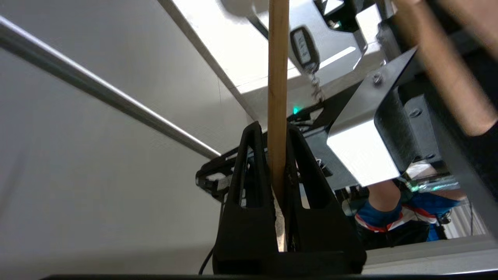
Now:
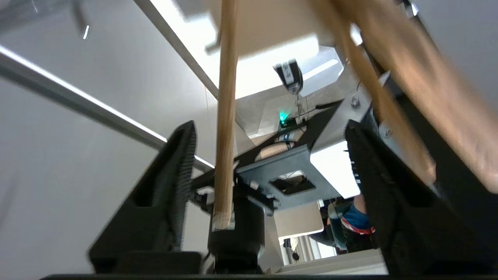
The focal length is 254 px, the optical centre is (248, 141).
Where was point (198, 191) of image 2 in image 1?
[208, 178]
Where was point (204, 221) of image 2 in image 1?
[215, 214]
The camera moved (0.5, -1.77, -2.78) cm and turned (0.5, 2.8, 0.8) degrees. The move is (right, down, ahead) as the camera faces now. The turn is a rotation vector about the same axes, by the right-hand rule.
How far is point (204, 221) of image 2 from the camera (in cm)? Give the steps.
Same point in image 1: (215, 214)
Lens distortion: small
Without the rotation = (215, 214) rotated by (-0.5, -2.8, -0.8) degrees = (203, 218)
Parallax in y = 218 − 221 = -3 px, too small to triangulate
Depth by eye ≈ 61.0 cm
